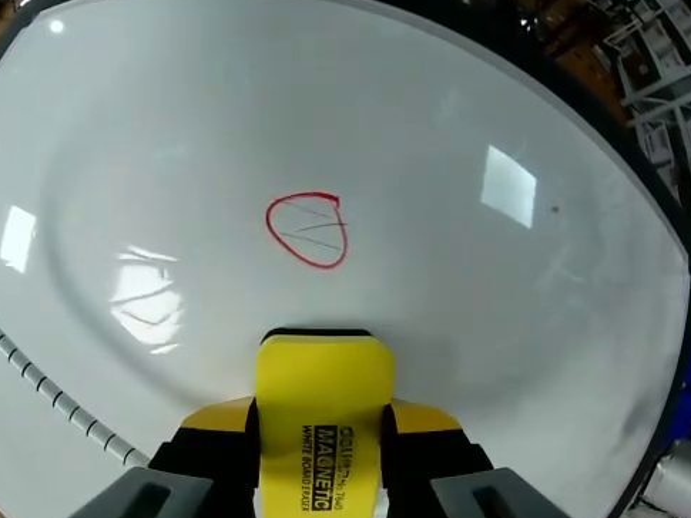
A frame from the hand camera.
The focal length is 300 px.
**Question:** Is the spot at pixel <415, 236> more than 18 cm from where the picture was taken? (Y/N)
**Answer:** N

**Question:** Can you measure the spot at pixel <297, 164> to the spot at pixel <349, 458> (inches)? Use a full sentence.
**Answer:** The estimated distance from the spot at pixel <349, 458> to the spot at pixel <297, 164> is 4.8 in.

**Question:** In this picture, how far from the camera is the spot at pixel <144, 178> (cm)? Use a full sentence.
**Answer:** The distance from the camera to the spot at pixel <144, 178> is 11.6 cm.

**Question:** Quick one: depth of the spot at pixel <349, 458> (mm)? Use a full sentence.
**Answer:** The estimated depth of the spot at pixel <349, 458> from the camera is 89 mm.

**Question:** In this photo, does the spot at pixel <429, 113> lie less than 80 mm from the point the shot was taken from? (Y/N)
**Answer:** N

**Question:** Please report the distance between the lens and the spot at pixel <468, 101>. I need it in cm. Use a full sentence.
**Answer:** Along the camera's viewing axis, the spot at pixel <468, 101> is 14.3 cm out.

